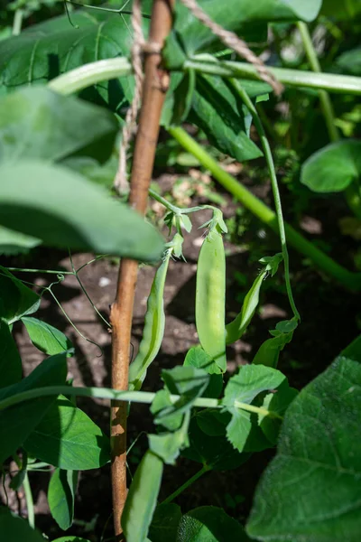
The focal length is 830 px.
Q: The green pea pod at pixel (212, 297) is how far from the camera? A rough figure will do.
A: Approx. 0.43 metres.
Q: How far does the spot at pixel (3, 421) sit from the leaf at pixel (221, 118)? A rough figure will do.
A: Approx. 0.17 metres.
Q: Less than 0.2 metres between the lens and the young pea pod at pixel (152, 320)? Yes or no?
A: No.
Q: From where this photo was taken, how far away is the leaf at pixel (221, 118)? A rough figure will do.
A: Approx. 0.40 metres.
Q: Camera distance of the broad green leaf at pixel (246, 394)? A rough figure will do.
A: Approx. 0.38 metres.
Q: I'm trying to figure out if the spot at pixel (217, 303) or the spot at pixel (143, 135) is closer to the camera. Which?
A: The spot at pixel (143, 135).
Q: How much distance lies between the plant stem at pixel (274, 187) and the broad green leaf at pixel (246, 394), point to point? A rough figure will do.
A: Approx. 0.10 metres.
